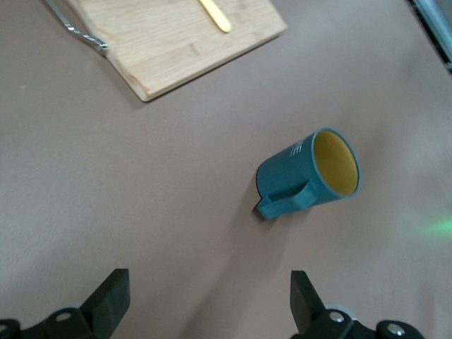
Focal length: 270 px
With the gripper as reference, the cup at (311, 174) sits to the right.
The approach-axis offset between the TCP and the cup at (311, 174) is 112 millimetres.
